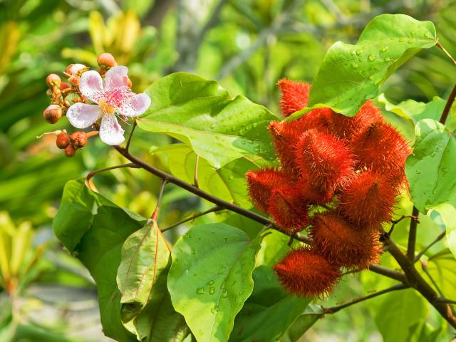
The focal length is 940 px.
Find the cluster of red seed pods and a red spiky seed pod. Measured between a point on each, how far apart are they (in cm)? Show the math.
Cluster of red seed pods: at (329, 189), depth ~ 52.4 cm
Red spiky seed pod: at (344, 241), depth ~ 51.9 cm
Difference across the image ~ 3.0 cm
Depth difference = 52.4 - 51.9 = 0.5 cm
Straight-line distance = sqrt(difference across the image**2 + depth difference**2) = sqrt(3.0**2 + 0.5**2) = 3.0 cm
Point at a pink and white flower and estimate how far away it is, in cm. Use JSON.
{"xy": [107, 103], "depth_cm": 55.3}
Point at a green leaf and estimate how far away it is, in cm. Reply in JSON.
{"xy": [368, 63], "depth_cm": 53.6}
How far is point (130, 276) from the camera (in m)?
0.53
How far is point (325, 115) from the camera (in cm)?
55.6
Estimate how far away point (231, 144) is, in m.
0.56
